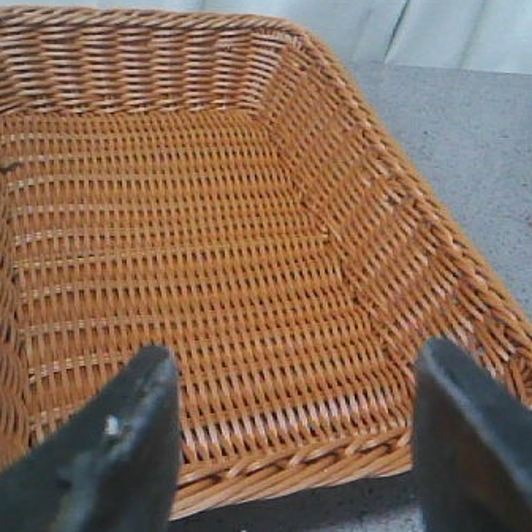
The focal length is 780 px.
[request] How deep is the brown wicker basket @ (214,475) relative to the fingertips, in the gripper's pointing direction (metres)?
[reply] Looks like 0.109m.
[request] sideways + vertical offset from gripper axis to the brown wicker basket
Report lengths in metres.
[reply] Shift 0.024m left and 0.095m down.
